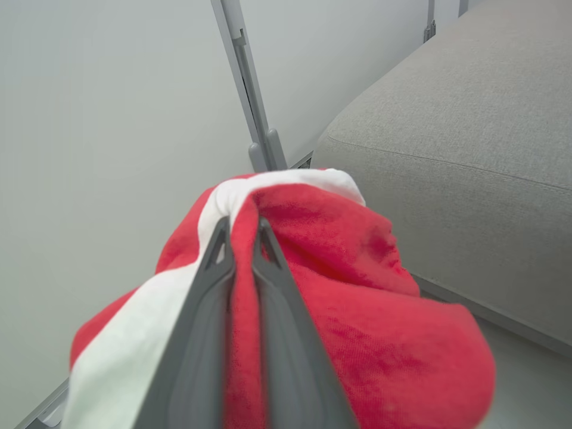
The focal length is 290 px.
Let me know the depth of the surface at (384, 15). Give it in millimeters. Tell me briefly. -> Roughly 1049 mm from the viewpoint.
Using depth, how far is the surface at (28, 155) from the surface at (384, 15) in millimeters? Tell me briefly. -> 1175 mm or so.
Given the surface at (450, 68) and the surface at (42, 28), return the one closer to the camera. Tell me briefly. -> The surface at (42, 28), I think.
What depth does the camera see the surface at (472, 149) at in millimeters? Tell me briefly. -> Approximately 398 mm.
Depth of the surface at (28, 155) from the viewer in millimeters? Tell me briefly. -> Estimated at 394 mm.
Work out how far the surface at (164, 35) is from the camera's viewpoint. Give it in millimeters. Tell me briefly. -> The camera is 500 mm from the surface at (164, 35).
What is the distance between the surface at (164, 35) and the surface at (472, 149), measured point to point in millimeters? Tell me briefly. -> roughly 536 mm
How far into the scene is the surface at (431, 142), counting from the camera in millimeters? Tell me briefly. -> The depth is 430 mm.
